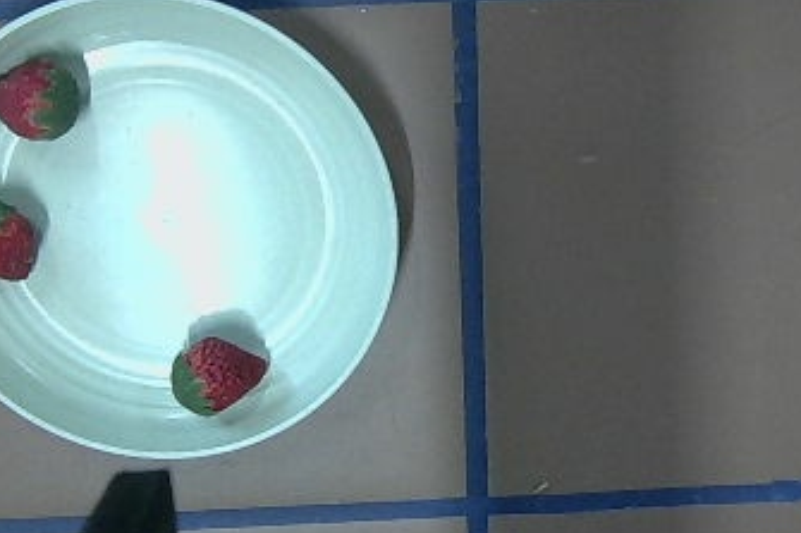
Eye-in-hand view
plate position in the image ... <221, 173>
